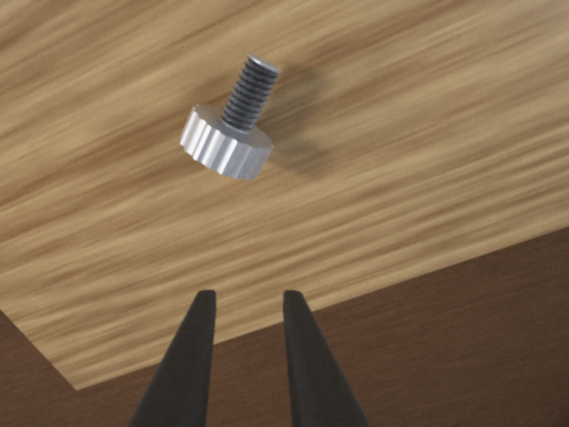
estimated depth of the bolt at <232, 129> ... 21.1 cm
the spot at pixel <380, 189> ↔ the bolt at <232, 129> distance ... 11.1 cm
range the spot at pixel <79, 198> to the spot at pixel <162, 99> ... 8.8 cm
lens-to-spot at pixel <334, 132> distance ... 25.1 cm
